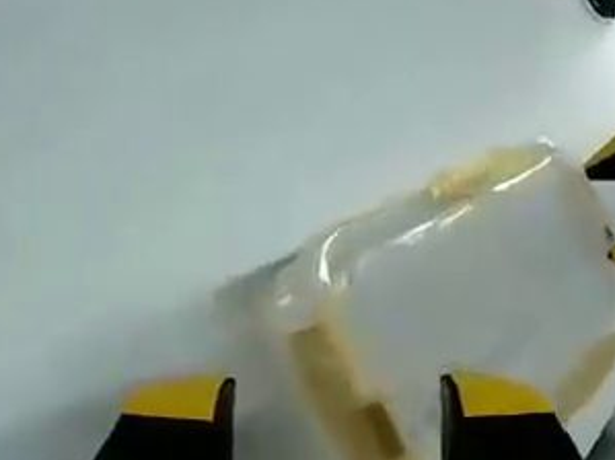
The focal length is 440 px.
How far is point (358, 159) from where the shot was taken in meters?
0.235

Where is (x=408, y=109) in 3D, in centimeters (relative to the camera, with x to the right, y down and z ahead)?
(6.3, -7.5, 26.2)

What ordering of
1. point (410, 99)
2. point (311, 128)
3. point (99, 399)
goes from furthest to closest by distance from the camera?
point (410, 99) → point (311, 128) → point (99, 399)

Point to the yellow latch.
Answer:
[346, 387]

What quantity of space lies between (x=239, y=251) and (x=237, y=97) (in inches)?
3.16

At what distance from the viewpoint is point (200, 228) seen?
190mm

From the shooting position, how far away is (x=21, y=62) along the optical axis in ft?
0.562

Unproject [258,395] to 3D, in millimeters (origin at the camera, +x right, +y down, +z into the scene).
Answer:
(-22, 72, 179)

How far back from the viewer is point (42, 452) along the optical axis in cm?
13.5

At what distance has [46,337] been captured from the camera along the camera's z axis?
0.150 m

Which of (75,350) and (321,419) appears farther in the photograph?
(321,419)

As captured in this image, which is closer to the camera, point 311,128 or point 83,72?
point 83,72

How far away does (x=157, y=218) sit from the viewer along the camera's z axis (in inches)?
7.21

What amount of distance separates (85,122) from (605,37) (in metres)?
0.663

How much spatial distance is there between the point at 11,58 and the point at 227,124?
0.122 meters

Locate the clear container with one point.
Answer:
(443, 294)

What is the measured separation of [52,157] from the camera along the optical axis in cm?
17.0

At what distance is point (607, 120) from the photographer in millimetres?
395

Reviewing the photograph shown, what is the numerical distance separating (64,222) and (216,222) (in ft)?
0.227
